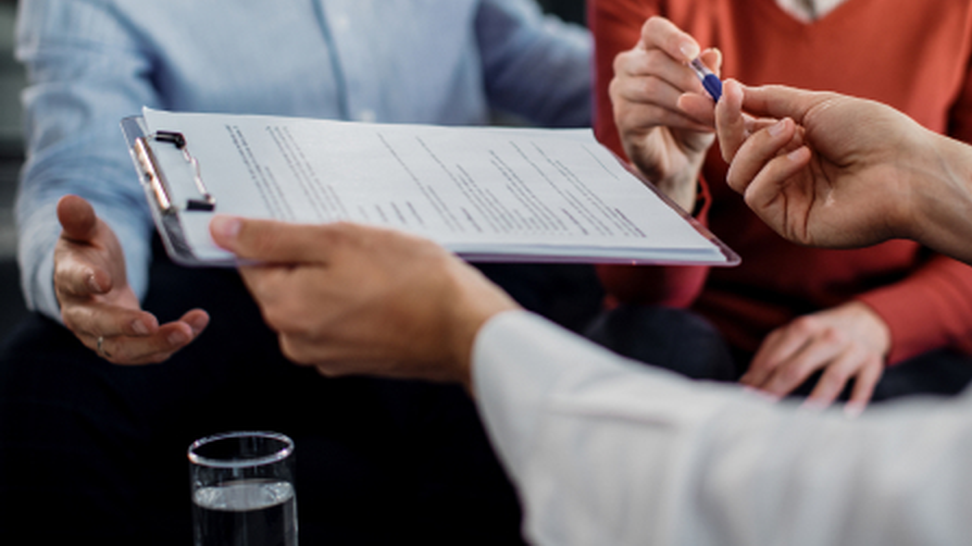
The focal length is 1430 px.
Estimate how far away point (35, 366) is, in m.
1.065
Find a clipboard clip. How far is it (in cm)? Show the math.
Location: (162, 179)
Opposite edges: (142, 135), (205, 212)
Size in the image = sqrt((205 - 142)^2 + (212 - 135)^2) = 99 px
Physical size ≈ 5.2 cm
Distance from the camera = focal length * physical size / size in the image = 1430 * 5.2 / 99 = 75.1 cm
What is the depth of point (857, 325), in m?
1.120
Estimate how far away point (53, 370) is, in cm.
106.5
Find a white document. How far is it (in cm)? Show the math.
Location: (431, 188)
Opposite edges: (157, 149), (727, 257)
Size in the image = sqrt((727 - 157)^2 + (257 - 149)^2) = 580 px
Physical size ≈ 32.0 cm
Distance from the camera = focal length * physical size / size in the image = 1430 * 32.0 / 580 = 78.9 cm
